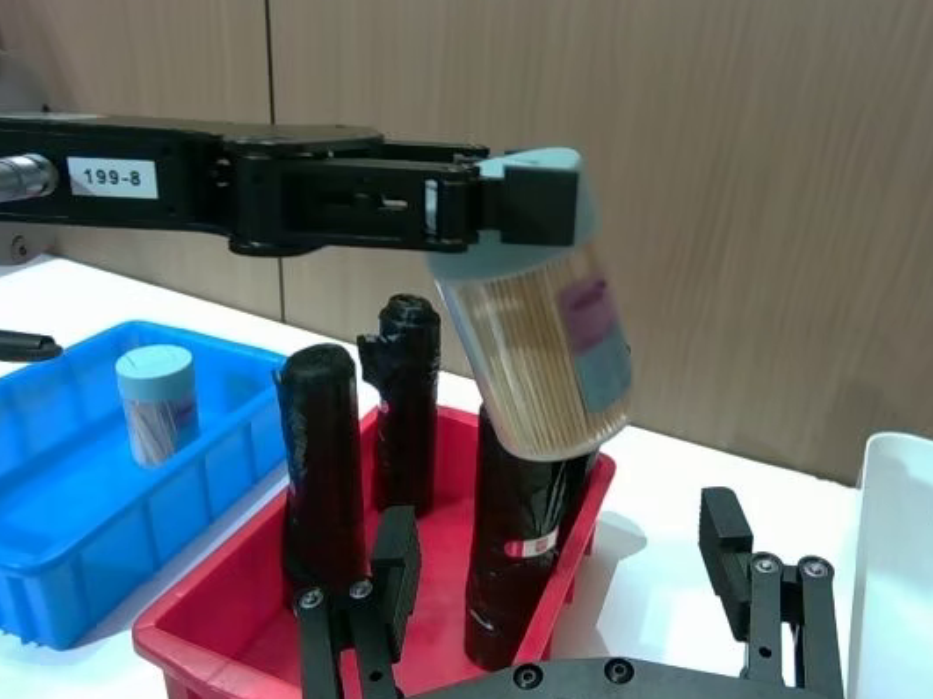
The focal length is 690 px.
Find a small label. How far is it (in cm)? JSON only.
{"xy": [95, 176], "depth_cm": 16.8}
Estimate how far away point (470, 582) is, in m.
0.382
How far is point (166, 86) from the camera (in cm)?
70.7
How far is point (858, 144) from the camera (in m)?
0.502
